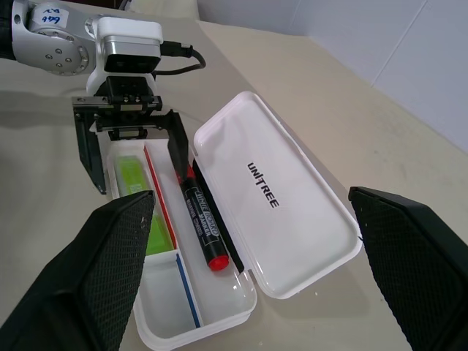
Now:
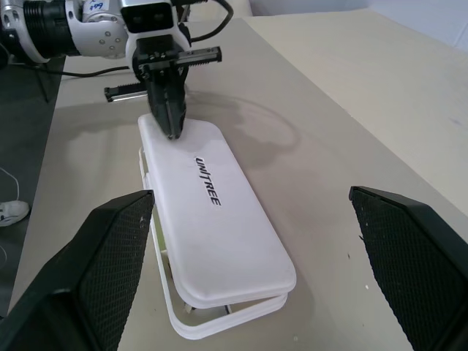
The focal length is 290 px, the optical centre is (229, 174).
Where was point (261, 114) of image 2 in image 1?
hidden
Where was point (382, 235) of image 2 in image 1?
on the gripper
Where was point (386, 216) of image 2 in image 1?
on the gripper
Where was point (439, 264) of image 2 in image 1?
on the gripper
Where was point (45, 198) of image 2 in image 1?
out of view
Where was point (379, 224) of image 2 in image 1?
on the gripper
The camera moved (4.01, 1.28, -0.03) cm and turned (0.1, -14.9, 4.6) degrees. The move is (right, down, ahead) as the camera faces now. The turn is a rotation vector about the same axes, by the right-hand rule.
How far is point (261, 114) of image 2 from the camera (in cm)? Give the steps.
Match in image 1: hidden, so can't triangulate
Depth ≈ 40.5 cm
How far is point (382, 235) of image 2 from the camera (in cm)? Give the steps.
Match in image 1: it moves with the camera, so can't triangulate
Depth ≈ 8.2 cm
